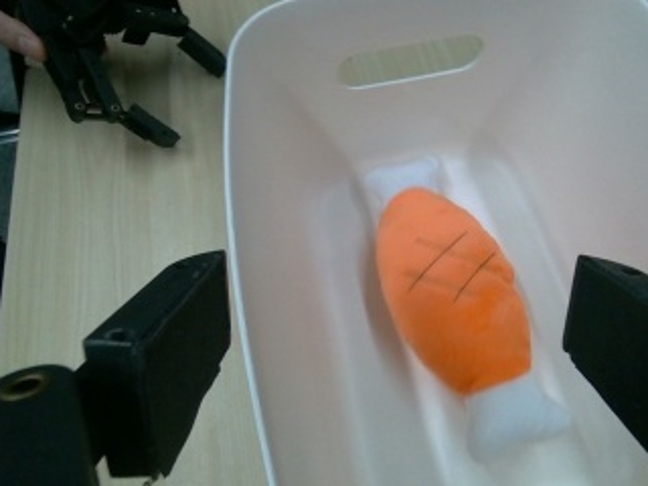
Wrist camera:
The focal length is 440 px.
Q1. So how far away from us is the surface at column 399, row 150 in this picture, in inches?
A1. 12.4 inches from the camera.

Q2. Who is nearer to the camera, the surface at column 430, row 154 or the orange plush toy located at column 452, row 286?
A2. It looks like the orange plush toy located at column 452, row 286 is nearer.

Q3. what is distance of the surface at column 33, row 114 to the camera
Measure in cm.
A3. Around 39.1 centimeters.

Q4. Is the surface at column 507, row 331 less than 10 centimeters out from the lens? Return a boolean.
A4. False

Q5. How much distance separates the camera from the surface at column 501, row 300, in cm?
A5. The camera is 22.6 centimeters from the surface at column 501, row 300.

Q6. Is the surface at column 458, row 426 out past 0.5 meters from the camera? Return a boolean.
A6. False

